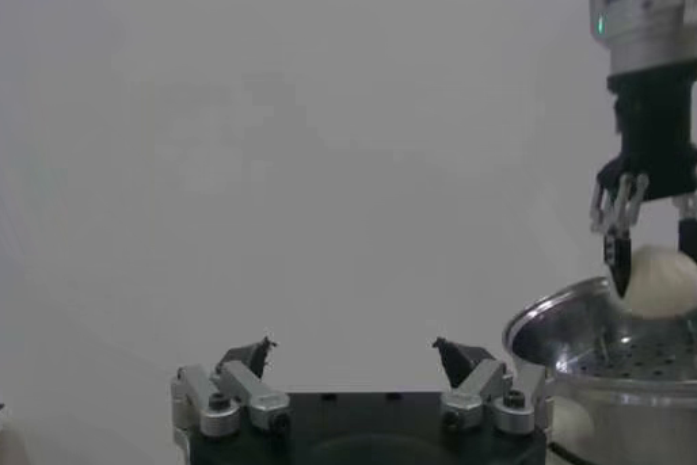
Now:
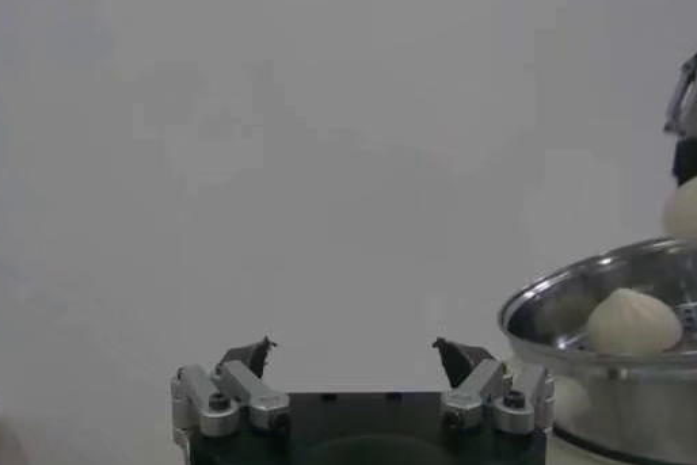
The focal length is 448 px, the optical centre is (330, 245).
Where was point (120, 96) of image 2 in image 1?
[134, 110]
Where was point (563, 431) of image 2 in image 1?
[565, 451]
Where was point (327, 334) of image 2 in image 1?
[332, 347]
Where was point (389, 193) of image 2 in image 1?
[396, 209]
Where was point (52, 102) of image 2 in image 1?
[67, 114]
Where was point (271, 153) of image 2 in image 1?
[281, 169]
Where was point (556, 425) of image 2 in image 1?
[557, 443]
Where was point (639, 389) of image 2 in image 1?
[640, 414]
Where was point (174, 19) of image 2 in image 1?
[189, 37]
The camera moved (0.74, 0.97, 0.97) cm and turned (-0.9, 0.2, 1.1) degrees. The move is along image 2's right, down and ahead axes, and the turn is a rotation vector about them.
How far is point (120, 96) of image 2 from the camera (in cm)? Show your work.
Same point in image 1: (134, 110)
Lens distortion: small
Corrected for the turn = (134, 110) rotated by (0.9, -0.2, -1.1) degrees = (129, 106)
Parallax in y = 106 - 96 = 10 px
Pixels from centre = 106 - 245 = -139 px
Depth = (focal length * move down - pixels from centre * move ahead) / parallax = (448 * 0.97 - (-139) * 0.97) / 10 = (434.56 - (-134.83)) / 10 = 569.39 / 10 = 56.9 cm
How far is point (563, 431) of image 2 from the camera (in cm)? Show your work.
Same point in image 1: (565, 451)
Lens distortion: small
Corrected for the turn = (565, 451) rotated by (0.9, -0.2, -1.1) degrees = (565, 438)
Parallax in y = 438 - 431 = 7 px, too small to triangulate
Depth by eye ≈ 30.6 cm
